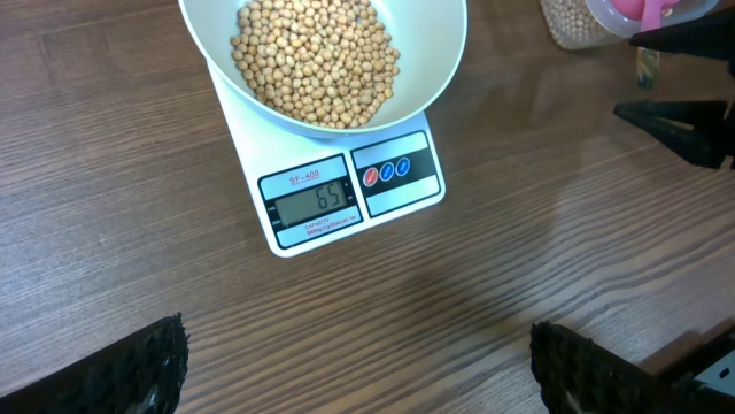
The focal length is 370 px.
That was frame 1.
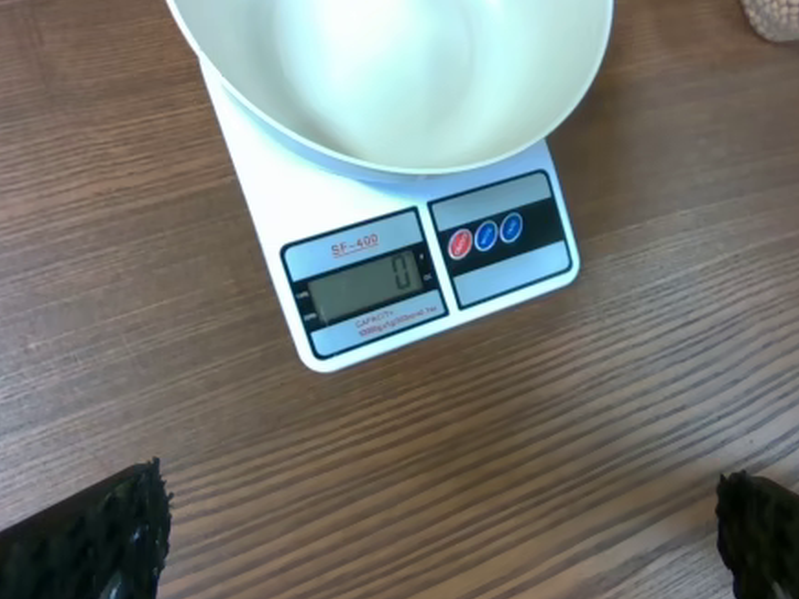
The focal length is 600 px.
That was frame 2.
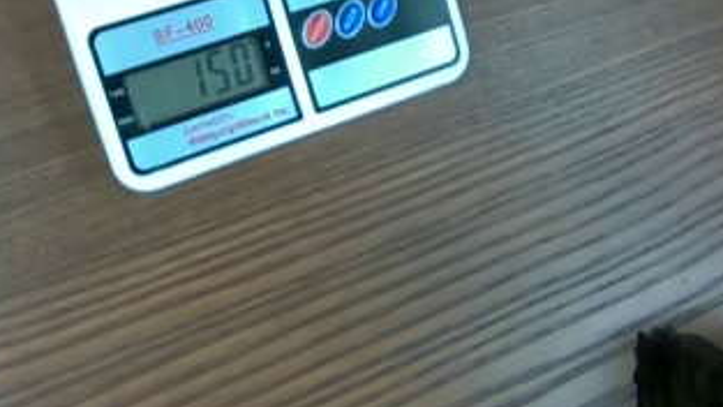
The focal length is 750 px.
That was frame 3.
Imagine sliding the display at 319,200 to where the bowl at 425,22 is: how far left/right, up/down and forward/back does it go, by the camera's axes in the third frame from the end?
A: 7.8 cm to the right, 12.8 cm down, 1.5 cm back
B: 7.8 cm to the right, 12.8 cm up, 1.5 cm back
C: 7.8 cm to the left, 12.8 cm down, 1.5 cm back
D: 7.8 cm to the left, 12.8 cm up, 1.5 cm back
B
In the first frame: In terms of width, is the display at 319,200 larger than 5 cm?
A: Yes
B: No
B
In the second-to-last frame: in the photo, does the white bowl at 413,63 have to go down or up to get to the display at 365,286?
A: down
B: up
A
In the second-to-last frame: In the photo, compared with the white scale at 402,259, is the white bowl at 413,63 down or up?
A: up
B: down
A
